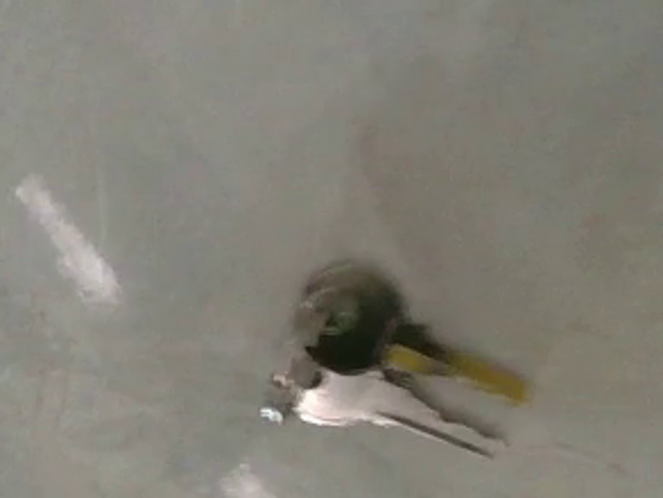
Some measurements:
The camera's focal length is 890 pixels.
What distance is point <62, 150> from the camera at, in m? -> ~0.116 m
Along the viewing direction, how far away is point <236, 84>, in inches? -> ~4.2 in
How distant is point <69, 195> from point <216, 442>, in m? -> ~0.041 m
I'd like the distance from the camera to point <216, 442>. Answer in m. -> ~0.127 m
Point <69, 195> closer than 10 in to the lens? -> yes
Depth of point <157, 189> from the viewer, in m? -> ~0.115 m
